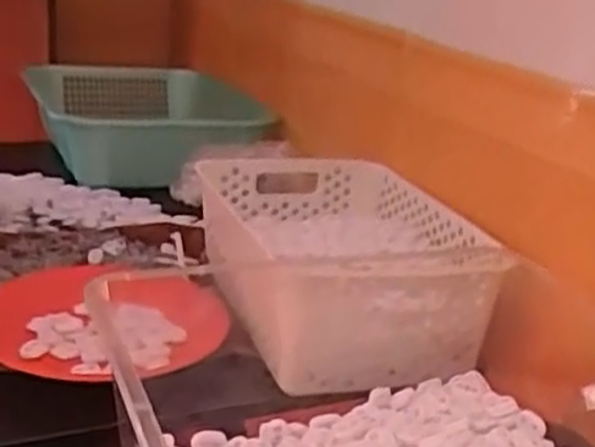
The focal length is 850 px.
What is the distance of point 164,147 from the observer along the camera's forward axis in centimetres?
104.9

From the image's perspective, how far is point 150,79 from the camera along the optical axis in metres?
1.368

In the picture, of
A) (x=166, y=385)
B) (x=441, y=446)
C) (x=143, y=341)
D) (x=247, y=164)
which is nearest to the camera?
(x=441, y=446)

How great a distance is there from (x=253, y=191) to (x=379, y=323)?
26.9 centimetres

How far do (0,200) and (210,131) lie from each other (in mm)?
252

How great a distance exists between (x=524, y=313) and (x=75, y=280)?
0.383 metres

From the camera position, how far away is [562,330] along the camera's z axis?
65.9 cm

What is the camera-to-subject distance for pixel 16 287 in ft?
2.439

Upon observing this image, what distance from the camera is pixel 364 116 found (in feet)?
4.234

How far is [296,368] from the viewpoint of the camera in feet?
2.164

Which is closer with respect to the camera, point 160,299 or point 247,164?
point 160,299

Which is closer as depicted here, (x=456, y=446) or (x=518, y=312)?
(x=456, y=446)

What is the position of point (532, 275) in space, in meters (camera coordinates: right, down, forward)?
(0.182, 0.040, 0.649)

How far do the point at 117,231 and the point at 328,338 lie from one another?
34.1 centimetres

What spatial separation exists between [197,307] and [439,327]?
0.662ft

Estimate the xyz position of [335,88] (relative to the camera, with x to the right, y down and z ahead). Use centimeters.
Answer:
(5.5, -19.5, 124.0)

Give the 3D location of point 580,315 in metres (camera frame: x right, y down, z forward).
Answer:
(0.220, 0.071, 0.642)

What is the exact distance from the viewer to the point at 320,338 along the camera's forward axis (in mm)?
650

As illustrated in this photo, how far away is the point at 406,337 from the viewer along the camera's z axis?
65.8cm

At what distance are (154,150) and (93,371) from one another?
1.556 feet

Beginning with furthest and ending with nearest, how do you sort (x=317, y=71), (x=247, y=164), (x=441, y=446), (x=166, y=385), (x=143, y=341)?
(x=317, y=71)
(x=247, y=164)
(x=143, y=341)
(x=166, y=385)
(x=441, y=446)

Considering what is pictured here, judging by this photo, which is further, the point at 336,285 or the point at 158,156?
the point at 158,156

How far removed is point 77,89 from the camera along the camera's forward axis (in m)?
1.384
